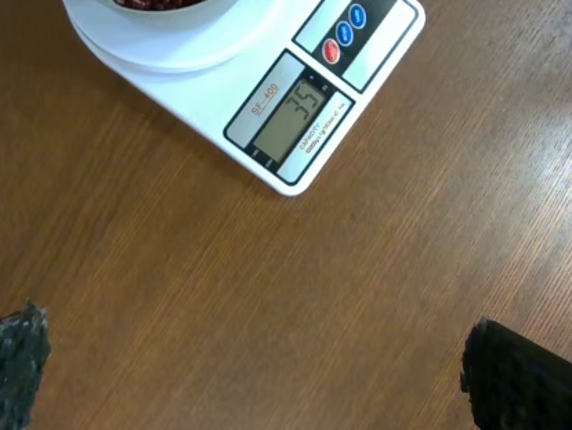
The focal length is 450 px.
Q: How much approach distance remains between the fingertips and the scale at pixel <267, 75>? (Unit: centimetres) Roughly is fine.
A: The forward distance from the fingertips along the gripper's pointing direction to the scale at pixel <267, 75> is 21 cm.
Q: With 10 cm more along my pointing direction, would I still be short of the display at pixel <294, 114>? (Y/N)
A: Y
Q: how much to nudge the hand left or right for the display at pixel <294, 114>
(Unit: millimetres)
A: Measured left/right from the fingertips, the display at pixel <294, 114> sits 20 mm right.
